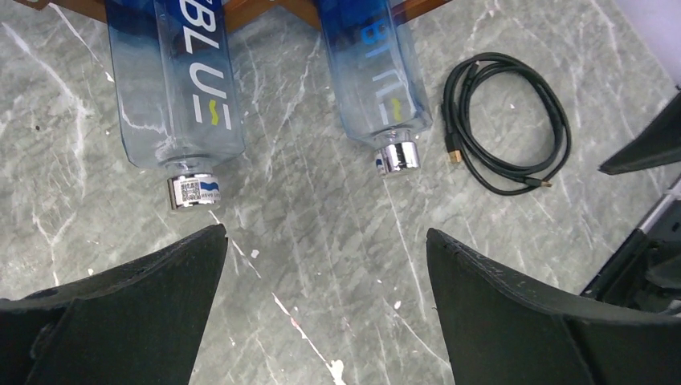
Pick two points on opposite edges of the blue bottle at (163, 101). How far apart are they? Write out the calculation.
True size ≈ 7.9 cm
Opposite edges: (118, 107), (235, 92)
Size in the image = sqrt((235 - 118)^2 + (107 - 92)^2) = 118 px
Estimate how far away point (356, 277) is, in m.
0.325
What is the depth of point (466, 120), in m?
0.372
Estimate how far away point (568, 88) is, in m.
0.433
